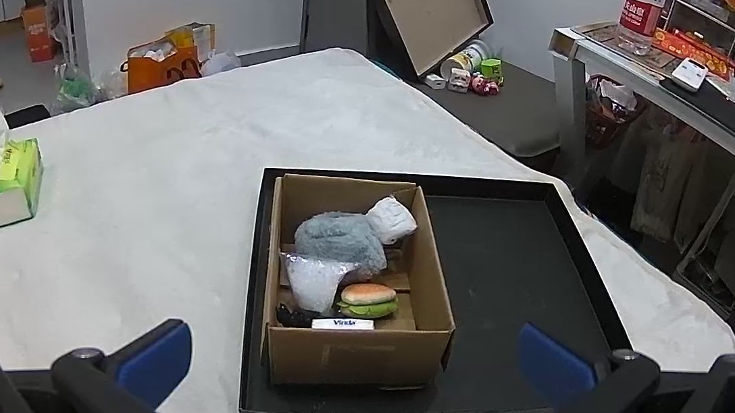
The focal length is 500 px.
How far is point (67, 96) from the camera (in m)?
1.45
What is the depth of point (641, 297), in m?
0.58
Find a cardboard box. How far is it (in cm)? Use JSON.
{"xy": [406, 349], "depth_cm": 40.0}
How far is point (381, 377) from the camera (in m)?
0.42
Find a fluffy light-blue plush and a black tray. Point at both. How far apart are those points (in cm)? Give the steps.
Fluffy light-blue plush: at (338, 236), depth: about 49.9 cm
Black tray: at (515, 258), depth: about 62.5 cm
Gap across the image: about 22.6 cm
Depth gap = 62.5 - 49.9 = 12.6 cm
Distance = sqrt(gap across the image^2 + depth gap^2) = sqrt(22.6^2 + 12.6^2) = 25.9 cm
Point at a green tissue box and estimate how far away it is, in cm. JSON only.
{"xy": [9, 202], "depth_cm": 56.2}
